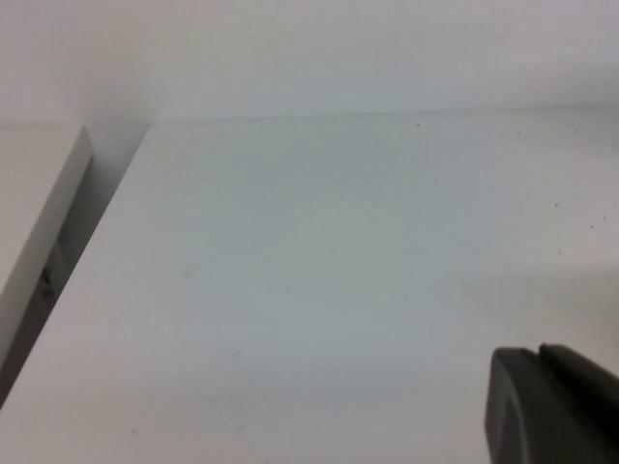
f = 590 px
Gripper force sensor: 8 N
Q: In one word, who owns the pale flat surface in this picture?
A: Unknown
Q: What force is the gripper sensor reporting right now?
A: It reads 8 N.
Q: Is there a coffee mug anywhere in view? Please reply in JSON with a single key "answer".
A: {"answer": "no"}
Q: distance from pixel (x=542, y=373) to the white ledge at (x=39, y=221)? Tell me briefly.
A: It comes to 0.466 meters.
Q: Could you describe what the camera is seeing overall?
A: The view is mostly a plain, pale surface with a few tiny dark specks on it. A light raised edge runs along the left side, and a pale band stretches across the top. A dark, rounded shape, probably part of the gripper, pokes in at the lower right corner.
Q: Check which of pixel (x=344, y=388) and pixel (x=351, y=234) is farther from the camera. Tell me briefly.
A: It would be pixel (x=351, y=234).
Q: How far off is the white ledge at (x=39, y=221) from whoever took this picture? Tell me briefly.
A: 0.483 meters or so.
